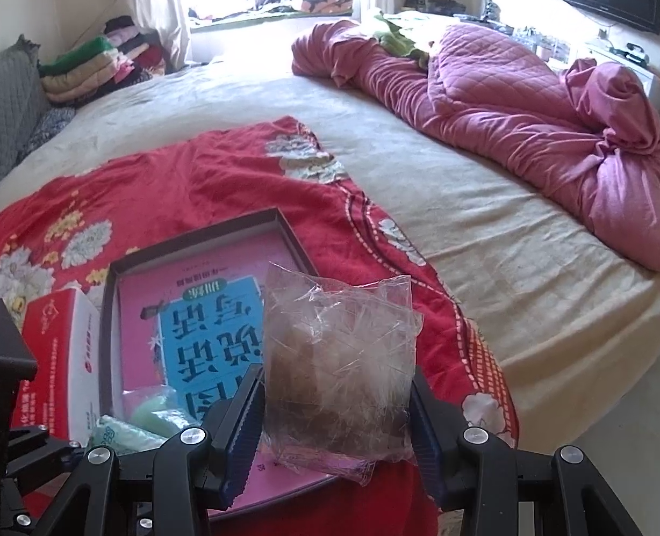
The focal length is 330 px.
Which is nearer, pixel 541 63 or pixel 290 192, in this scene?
pixel 290 192

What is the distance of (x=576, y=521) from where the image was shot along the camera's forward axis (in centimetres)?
3.7

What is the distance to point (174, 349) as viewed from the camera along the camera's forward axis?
291 millimetres

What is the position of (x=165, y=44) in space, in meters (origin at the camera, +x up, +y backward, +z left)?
(1.706, -1.864, 1.247)

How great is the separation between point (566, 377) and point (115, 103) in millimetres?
1723

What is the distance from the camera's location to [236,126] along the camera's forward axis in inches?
27.73

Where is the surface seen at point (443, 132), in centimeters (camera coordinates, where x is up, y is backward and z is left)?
(27.4, -59.8, -22.4)

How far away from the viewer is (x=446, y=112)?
23.24 inches

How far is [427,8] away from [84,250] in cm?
323.1

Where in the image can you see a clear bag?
(339, 375)

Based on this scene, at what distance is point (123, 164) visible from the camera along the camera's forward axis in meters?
0.593

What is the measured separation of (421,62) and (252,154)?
0.586 meters

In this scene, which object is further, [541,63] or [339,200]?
[541,63]

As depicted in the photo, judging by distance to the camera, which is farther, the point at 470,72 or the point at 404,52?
the point at 404,52

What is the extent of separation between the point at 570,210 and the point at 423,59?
2.023 feet

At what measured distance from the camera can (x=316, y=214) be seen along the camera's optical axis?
16.81 inches

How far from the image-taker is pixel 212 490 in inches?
2.36

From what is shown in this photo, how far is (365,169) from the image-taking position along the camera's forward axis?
0.534m
